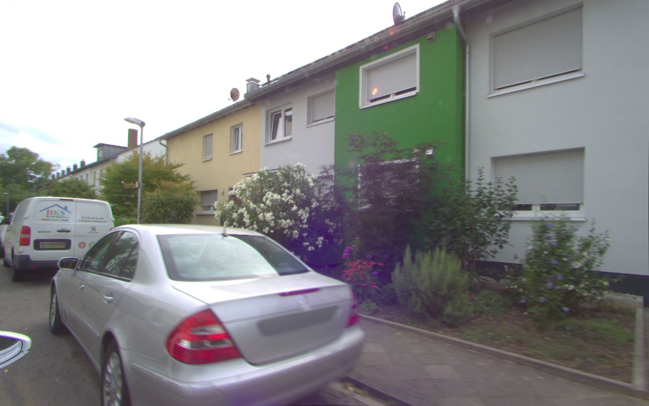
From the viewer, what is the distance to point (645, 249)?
5588 mm

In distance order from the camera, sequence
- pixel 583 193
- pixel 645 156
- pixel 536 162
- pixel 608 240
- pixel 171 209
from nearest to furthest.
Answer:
1. pixel 608 240
2. pixel 645 156
3. pixel 583 193
4. pixel 536 162
5. pixel 171 209

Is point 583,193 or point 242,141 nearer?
point 583,193

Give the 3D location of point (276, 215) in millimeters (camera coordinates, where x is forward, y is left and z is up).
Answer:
(6308, 915, -116)

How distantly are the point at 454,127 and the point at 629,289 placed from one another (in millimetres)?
4211

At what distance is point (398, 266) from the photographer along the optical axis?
20.8ft

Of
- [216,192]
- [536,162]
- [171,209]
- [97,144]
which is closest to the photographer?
[536,162]

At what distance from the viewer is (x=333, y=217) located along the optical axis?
853 centimetres

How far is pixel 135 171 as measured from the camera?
13.8 m

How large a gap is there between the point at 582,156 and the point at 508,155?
4.15 ft

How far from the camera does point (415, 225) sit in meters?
7.96

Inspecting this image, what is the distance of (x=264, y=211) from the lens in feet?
21.8

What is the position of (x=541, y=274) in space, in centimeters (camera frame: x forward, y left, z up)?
(416, -271, -79)

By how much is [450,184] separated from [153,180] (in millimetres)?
11735

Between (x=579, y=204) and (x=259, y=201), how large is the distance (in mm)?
6410

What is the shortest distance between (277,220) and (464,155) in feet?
14.9

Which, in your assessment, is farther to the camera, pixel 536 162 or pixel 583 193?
pixel 536 162

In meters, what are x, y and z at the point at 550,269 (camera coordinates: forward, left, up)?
(4.19, -2.85, -0.74)

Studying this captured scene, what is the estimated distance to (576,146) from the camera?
20.6 feet

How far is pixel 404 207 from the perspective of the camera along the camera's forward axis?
643 cm

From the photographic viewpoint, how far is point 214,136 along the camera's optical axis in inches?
626

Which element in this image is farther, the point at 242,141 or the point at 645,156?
the point at 242,141

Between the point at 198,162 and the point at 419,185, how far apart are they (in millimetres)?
13596
